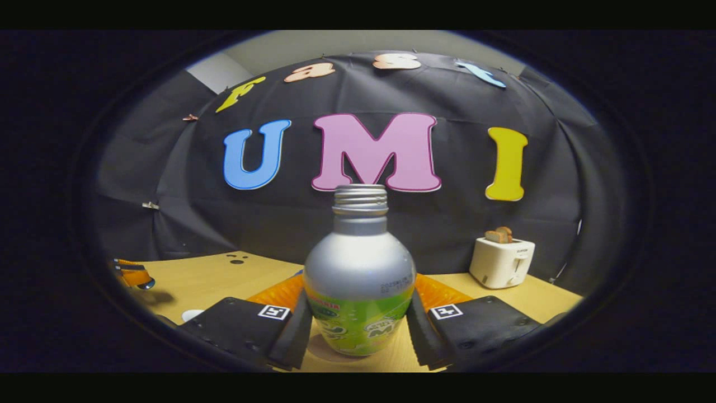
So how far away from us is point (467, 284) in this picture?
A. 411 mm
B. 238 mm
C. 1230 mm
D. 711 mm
A.
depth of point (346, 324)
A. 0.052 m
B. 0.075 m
B.
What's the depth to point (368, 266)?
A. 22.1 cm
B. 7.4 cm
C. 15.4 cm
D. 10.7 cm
B.
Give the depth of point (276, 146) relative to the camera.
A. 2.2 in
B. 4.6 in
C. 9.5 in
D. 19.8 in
D.
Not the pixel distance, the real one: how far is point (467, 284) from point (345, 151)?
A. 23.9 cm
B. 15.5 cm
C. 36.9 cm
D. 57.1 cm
D.
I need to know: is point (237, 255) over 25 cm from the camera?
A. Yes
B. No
A.
